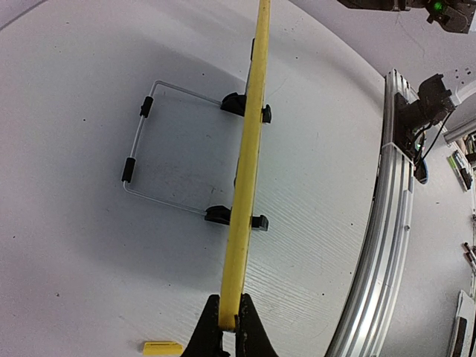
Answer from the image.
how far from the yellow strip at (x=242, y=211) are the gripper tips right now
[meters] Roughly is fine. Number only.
0.04

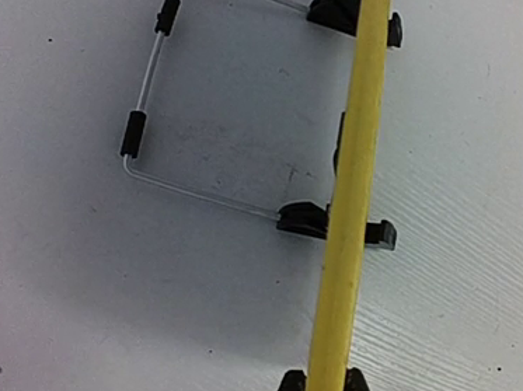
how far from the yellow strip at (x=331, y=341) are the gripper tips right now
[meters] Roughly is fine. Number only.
0.03

